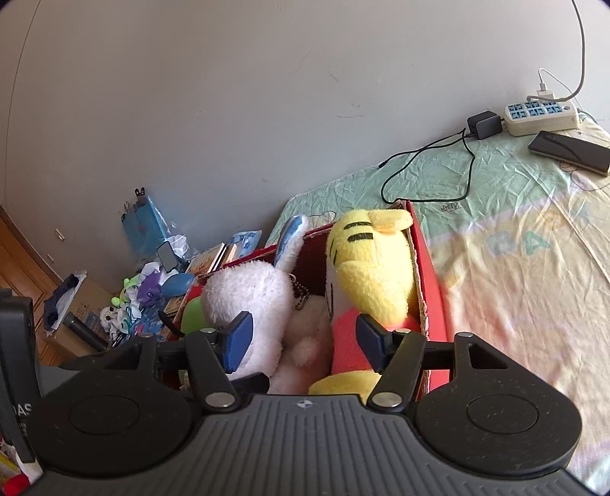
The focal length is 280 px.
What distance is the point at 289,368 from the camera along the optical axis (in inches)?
8.18

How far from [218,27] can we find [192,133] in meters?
0.296

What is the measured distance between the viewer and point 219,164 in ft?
2.386

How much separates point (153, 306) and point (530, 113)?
1133 mm

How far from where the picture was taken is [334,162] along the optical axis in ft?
2.147

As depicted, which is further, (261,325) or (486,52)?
(486,52)

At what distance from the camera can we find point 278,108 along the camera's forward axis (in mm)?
592

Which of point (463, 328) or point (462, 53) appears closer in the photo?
point (463, 328)

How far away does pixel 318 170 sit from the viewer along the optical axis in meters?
0.680

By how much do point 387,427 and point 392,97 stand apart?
61.0cm

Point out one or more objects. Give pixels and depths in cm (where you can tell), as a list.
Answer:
- tiger (374, 279): 15.4 cm
- power strip (541, 115)
- box (431, 275)
- rabbit (248, 294): 18.9 cm
- phone (572, 151)

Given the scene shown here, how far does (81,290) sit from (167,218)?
56.9 cm

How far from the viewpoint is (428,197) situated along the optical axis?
439 millimetres

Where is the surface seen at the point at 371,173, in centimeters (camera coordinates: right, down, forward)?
(14.5, -16.4, 60.9)

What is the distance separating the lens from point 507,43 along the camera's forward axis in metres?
0.353

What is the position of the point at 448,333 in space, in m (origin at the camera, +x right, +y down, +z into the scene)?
(0.147, 0.089, 0.259)

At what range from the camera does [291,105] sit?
58.0 centimetres

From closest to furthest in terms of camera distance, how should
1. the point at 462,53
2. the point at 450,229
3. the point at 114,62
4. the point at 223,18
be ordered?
the point at 450,229
the point at 462,53
the point at 223,18
the point at 114,62
